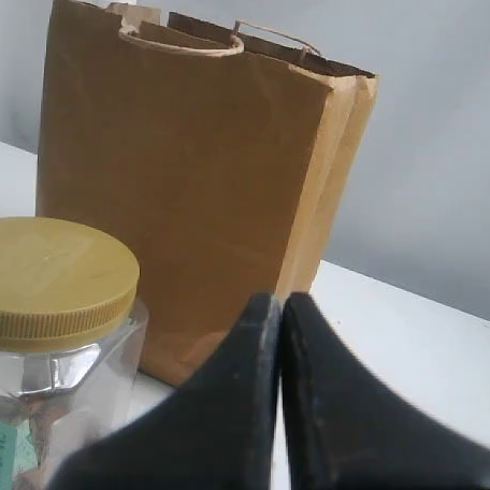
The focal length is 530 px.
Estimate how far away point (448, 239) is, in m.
0.763
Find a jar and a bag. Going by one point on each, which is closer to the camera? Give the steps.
Jar: pixel (28, 329), depth ≈ 21.8 cm
Bag: pixel (188, 177), depth ≈ 36.9 cm
Comparison: 21.8 < 36.9
Closer: jar
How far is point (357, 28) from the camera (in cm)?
74.0
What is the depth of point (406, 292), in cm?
71.0
